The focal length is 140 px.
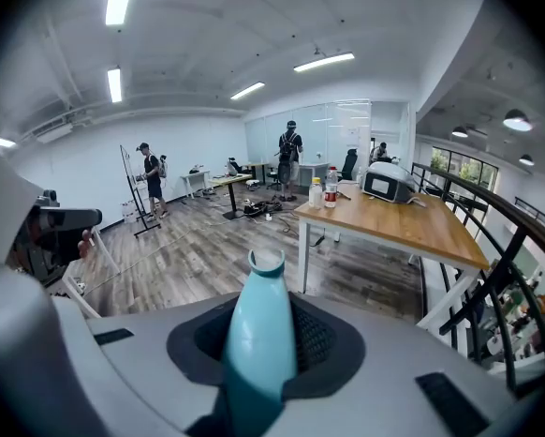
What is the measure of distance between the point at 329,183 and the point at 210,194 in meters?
4.34

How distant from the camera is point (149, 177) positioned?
243.8 cm

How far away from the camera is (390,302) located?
2.897ft

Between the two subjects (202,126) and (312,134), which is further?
(202,126)

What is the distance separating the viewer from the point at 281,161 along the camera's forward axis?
2894 millimetres

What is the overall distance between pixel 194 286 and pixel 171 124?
15.742 ft

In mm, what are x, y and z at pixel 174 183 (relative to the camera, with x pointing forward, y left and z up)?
(3947, 3114, 1139)

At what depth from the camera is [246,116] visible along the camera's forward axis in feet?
15.90

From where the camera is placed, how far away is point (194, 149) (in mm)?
4121

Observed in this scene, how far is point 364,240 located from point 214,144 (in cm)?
525.8

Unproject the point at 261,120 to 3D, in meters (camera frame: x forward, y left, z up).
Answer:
(4.522, 0.377, 3.506)

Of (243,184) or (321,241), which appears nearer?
(321,241)

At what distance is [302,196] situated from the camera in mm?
3456

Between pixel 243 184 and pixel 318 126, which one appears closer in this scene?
pixel 318 126

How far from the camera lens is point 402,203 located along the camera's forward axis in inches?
30.08

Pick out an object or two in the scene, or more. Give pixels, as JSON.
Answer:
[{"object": "teal dustpan handle", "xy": [260, 345]}]

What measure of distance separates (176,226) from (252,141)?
4247 millimetres

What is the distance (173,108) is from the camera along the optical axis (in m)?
2.95
